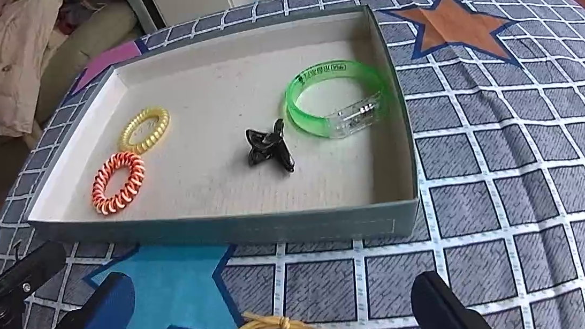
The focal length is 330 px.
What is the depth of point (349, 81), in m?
0.25
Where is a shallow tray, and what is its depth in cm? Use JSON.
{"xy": [222, 85], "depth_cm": 29.3}
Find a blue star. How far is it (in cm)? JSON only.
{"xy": [180, 293], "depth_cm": 18.2}
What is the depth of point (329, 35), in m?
0.29
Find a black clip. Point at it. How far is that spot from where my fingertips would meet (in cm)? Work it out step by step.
Where the fingertips would meet: at (274, 272), depth ≈ 12.9 cm
Black clip: at (267, 146), depth ≈ 20.6 cm
Ahead = object depth - fingertip depth = 20.6 - 12.9 = 7.7 cm
Right of the fingertips ≈ -0.4 cm
Down from the fingertips ≈ -5.9 cm
Straight-line distance = √(ahead² + right² + down²) = √(7.7² + (-0.4)² + (-5.9)²) = 9.7 cm
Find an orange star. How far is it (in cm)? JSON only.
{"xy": [448, 22], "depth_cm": 27.1}
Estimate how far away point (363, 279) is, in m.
0.16
